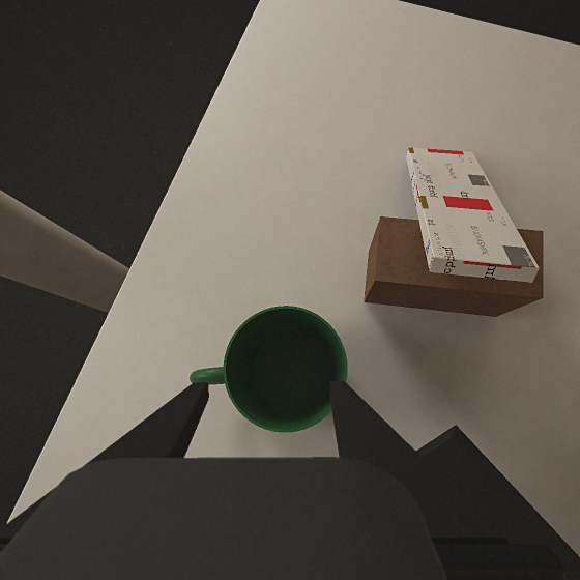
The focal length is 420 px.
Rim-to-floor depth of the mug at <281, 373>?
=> 7.5 cm
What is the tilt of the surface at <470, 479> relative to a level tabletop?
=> 36 degrees
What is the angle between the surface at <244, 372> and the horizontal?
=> 85 degrees
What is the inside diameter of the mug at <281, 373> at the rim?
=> 7.3 cm
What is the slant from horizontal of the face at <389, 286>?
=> 89 degrees
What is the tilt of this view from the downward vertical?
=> 14 degrees
